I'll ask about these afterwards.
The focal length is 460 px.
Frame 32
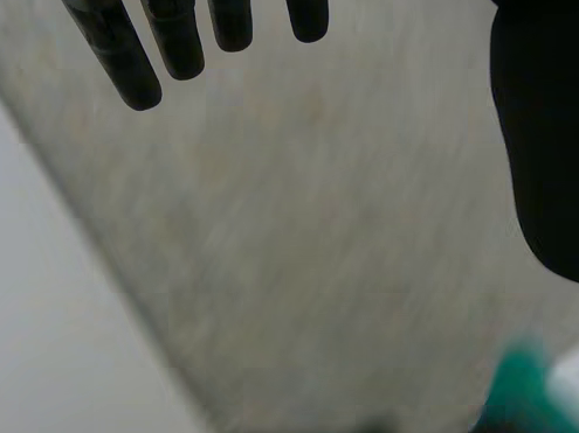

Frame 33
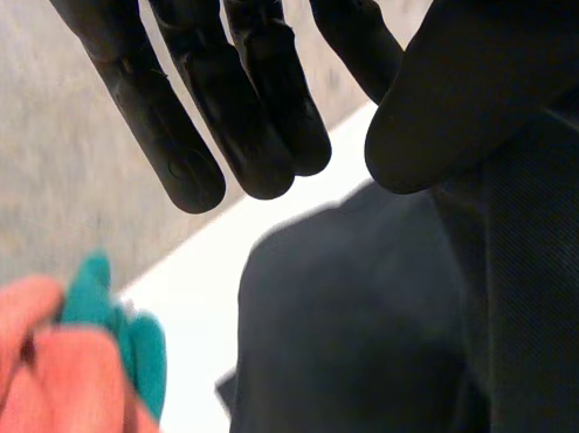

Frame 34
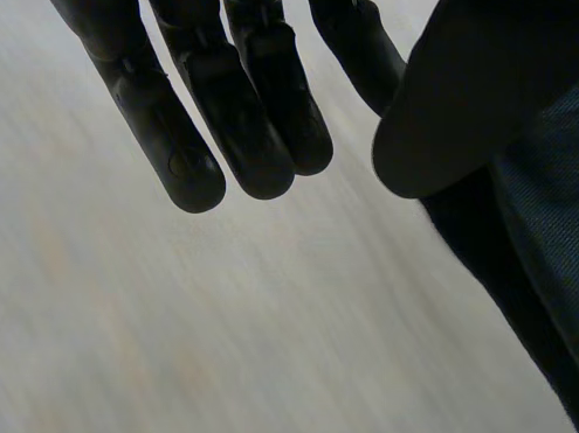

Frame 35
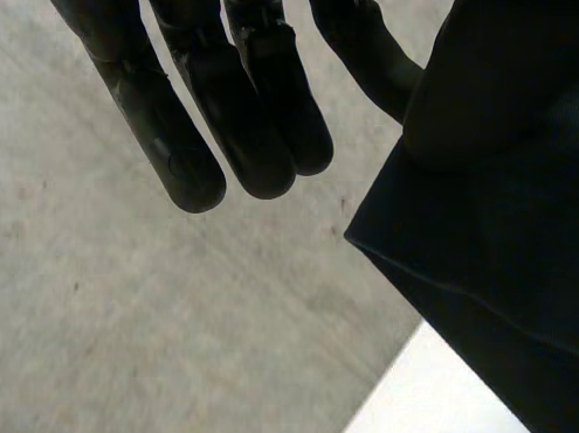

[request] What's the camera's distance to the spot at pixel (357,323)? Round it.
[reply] 54 cm
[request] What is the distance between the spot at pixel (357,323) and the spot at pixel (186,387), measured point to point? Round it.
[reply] 20 cm
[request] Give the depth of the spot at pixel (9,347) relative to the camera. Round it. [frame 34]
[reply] 51 cm
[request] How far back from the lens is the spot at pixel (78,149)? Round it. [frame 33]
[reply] 63 cm
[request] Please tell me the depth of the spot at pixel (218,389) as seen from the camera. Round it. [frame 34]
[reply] 50 cm
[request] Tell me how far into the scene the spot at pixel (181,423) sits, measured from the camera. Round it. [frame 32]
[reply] 53 cm
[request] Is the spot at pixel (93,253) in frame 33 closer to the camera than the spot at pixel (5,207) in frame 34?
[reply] nope
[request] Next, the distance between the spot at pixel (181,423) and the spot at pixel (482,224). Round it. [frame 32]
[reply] 41 cm
